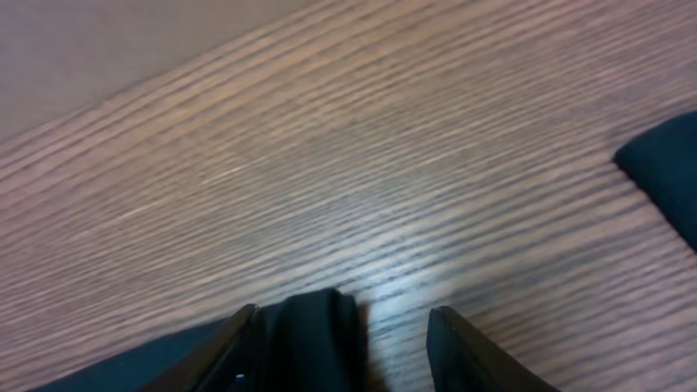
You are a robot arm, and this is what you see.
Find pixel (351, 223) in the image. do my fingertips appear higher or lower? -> lower
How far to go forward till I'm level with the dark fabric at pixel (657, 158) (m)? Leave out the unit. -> 0.050
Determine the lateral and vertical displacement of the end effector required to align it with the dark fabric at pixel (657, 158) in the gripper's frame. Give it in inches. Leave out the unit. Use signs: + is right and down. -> [4.5, -1.2]
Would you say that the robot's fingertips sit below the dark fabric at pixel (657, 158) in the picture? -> yes
